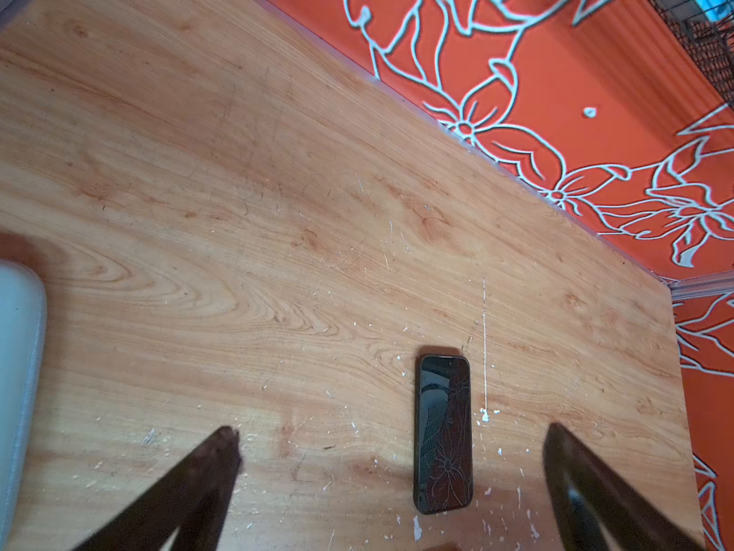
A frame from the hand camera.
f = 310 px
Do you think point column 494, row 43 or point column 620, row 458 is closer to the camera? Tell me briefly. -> Point column 494, row 43 is nearer.
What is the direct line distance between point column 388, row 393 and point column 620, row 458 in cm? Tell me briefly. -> My estimate is 43.2 centimeters.
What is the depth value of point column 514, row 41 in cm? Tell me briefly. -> 36.0 centimeters.
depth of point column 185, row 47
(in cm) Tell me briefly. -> It's 32.6 centimeters away.
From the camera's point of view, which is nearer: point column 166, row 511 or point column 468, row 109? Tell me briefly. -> Point column 166, row 511 is closer to the camera.
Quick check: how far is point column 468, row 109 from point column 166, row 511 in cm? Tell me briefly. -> 52.1 centimeters
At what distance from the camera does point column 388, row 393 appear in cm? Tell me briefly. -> Somewhere near 34.0 centimeters.
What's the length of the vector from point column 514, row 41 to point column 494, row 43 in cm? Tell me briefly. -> Roughly 2.3 centimeters.
